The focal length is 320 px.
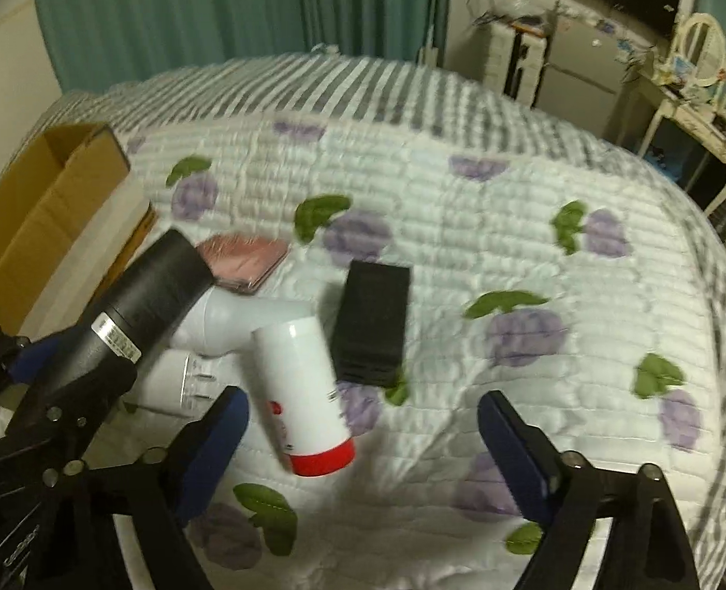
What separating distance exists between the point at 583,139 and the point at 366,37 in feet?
6.361

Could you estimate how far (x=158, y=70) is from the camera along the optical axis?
0.826m

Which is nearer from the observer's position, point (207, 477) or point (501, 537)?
point (207, 477)

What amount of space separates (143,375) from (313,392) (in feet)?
0.359

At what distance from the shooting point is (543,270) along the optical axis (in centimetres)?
18.9

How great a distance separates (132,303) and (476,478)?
18.1 cm

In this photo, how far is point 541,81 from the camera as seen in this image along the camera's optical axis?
42.97 inches

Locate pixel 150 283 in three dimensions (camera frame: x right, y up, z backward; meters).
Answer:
(-0.105, 0.006, -0.133)

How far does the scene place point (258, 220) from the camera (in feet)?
0.749

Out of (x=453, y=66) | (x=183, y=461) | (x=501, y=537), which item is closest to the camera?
(x=183, y=461)

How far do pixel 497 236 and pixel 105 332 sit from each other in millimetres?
235

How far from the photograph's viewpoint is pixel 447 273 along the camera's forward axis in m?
0.208

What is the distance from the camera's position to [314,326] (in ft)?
0.482

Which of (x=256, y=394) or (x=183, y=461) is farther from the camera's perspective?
(x=256, y=394)

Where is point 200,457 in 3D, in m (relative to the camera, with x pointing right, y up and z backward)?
(-0.041, -0.040, -0.065)

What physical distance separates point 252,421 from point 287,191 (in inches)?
6.25

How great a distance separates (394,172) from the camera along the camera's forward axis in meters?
0.215

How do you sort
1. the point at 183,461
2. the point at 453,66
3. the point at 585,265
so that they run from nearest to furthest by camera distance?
the point at 183,461 → the point at 585,265 → the point at 453,66

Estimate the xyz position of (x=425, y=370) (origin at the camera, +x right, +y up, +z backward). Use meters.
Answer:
(0.035, -0.042, -0.173)

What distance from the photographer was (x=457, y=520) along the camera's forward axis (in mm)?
110

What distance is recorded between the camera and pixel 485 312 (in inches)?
7.04

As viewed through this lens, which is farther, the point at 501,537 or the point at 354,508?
the point at 354,508

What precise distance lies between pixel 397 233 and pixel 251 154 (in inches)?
5.13
